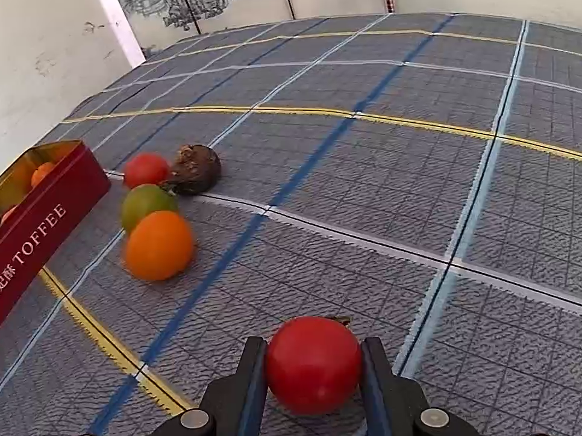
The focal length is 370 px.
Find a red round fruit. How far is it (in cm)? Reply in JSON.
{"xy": [313, 359], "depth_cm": 9.9}
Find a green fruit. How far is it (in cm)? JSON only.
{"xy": [146, 199], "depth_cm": 19.7}
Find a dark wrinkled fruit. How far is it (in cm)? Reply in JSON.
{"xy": [196, 171], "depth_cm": 22.8}
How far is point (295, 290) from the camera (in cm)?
16.5
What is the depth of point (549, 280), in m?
0.13
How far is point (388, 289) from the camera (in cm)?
15.3
